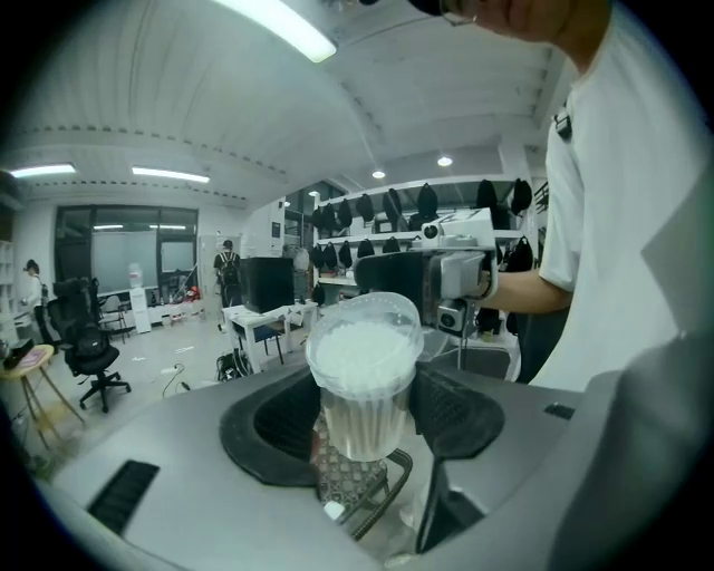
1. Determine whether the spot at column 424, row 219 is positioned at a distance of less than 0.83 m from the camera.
No
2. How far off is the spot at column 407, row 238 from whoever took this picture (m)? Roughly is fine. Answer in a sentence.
From the viewpoint of this photo, the spot at column 407, row 238 is 1.3 m away.
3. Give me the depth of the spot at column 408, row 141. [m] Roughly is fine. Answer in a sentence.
From the lens, the spot at column 408, row 141 is about 1.8 m away.
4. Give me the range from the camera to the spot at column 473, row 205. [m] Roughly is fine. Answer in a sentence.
The spot at column 473, row 205 appears at a camera distance of 1.5 m.
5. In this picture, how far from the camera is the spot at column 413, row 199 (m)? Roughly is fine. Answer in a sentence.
In this image, the depth of the spot at column 413, row 199 is roughly 1.6 m.
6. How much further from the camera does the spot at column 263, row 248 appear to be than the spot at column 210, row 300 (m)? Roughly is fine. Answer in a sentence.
From the viewpoint, the spot at column 263, row 248 is farther than the spot at column 210, row 300 by approximately 1.3 m.
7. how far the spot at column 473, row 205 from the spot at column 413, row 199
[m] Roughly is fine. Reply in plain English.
Straight-line distance, the spot at column 473, row 205 to the spot at column 413, row 199: 0.6 m.
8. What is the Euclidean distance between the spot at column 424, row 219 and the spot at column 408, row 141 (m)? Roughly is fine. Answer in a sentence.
A straight line from the spot at column 424, row 219 to the spot at column 408, row 141 would be 1.3 m long.
